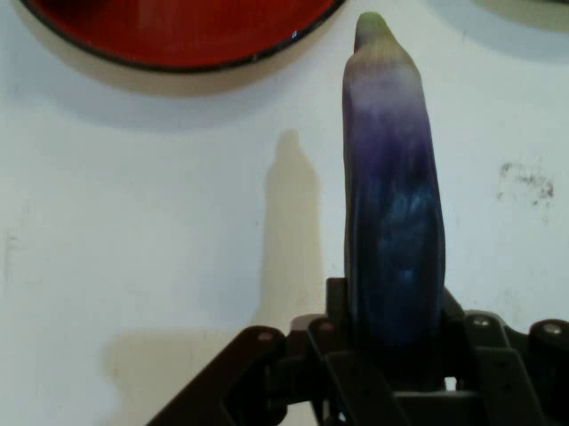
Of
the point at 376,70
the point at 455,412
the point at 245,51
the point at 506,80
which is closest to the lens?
the point at 455,412

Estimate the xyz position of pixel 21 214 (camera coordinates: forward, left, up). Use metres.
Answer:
(0.333, 0.161, -0.001)

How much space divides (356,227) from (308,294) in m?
0.179

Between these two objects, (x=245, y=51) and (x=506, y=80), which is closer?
(x=245, y=51)

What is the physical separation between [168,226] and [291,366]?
21.4 centimetres

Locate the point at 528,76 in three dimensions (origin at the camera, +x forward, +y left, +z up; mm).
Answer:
(340, -152, 85)

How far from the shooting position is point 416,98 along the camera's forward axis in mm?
154

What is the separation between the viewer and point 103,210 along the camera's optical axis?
332 mm

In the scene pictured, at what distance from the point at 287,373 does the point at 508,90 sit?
27.5 cm

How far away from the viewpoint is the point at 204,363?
320 mm

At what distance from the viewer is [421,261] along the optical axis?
0.479 ft

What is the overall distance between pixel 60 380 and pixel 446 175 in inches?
10.32

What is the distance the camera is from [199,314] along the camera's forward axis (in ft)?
1.060

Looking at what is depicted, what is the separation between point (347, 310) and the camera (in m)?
0.156

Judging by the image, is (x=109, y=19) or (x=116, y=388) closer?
(x=116, y=388)

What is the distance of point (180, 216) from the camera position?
0.331m

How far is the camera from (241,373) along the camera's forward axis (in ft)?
0.386

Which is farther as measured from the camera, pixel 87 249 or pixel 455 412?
pixel 87 249

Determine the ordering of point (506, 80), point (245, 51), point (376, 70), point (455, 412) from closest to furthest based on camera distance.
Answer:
point (455, 412)
point (376, 70)
point (245, 51)
point (506, 80)

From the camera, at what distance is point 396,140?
0.488 ft

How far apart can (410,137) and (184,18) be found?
24.1 centimetres

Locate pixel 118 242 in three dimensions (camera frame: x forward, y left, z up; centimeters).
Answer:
(33.0, 10.2, -1.9)

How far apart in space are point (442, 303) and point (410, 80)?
65 mm
